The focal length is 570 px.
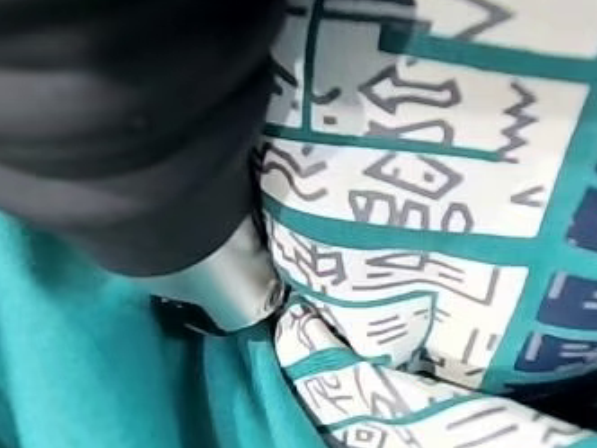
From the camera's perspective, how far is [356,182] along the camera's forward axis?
71mm

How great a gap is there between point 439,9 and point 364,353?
45 millimetres

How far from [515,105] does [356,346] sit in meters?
0.038

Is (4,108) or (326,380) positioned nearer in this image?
(4,108)

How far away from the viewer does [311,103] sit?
0.234 feet

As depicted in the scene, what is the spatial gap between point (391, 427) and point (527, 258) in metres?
0.032

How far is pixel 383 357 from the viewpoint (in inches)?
3.07

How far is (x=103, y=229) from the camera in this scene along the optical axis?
0.222 ft

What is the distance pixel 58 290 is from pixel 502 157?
0.065m

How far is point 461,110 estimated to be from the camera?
0.215 feet

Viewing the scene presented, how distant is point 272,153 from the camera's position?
74 millimetres

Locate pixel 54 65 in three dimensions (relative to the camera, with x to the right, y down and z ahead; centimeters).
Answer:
(-2.1, -1.4, 5.4)

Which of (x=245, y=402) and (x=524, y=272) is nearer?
(x=524, y=272)

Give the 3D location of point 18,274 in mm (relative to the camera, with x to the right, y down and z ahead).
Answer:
(-39, 7, 85)

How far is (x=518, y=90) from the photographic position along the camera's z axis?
6.4 cm

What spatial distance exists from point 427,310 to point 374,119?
2.5 centimetres

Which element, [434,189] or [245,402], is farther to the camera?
[245,402]

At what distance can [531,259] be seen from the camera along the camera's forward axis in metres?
0.066

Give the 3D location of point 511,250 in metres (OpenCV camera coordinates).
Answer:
(0.026, 0.003, 0.066)

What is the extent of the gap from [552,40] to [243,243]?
0.045 meters

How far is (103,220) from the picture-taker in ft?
0.218
